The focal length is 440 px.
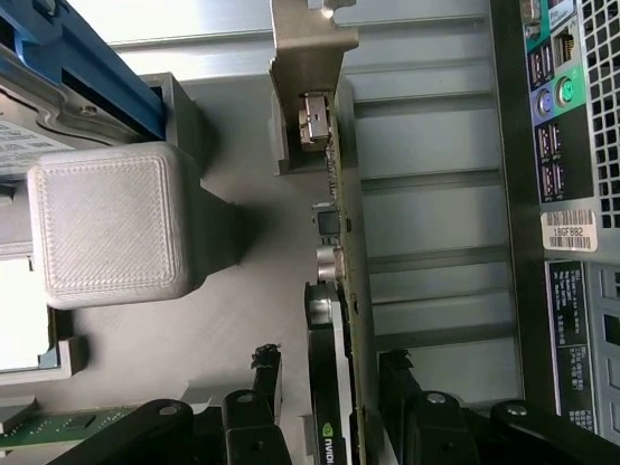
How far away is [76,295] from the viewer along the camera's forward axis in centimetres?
7.6

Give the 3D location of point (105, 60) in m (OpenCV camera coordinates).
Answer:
(-0.058, -0.049, 0.124)

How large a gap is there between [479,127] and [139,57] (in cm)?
17.7

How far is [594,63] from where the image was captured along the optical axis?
0.547ft

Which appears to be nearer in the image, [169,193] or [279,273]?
[169,193]

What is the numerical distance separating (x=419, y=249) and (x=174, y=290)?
166 mm

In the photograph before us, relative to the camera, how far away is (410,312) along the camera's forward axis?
224mm

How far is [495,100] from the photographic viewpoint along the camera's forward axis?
21.2cm

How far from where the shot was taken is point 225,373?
0.215 m

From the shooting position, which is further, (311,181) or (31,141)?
(311,181)

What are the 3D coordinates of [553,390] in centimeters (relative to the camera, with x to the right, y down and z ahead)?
(11.7, 7.6, 21.0)

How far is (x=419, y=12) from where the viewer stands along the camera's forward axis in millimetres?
224

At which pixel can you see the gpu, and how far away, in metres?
[338,240], 0.148 metres

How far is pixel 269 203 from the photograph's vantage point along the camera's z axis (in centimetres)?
21.8

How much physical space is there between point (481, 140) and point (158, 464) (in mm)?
202

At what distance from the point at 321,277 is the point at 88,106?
8.9cm

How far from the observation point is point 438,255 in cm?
22.4

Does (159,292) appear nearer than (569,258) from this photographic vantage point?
Yes
